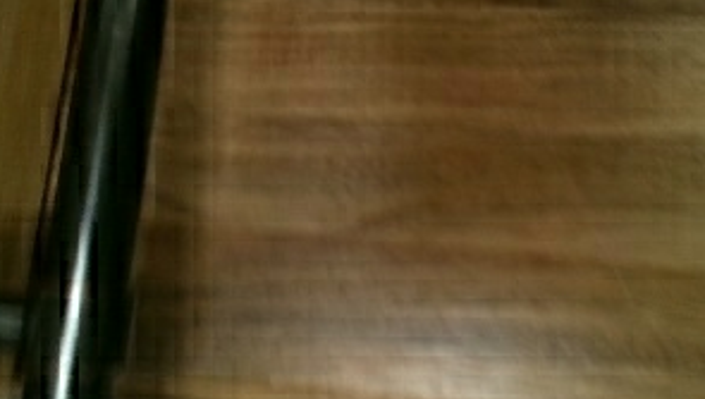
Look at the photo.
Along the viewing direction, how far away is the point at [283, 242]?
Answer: 25.7 cm
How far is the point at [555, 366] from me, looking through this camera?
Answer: 23.9 cm
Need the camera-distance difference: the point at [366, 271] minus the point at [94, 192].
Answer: 6.0 cm
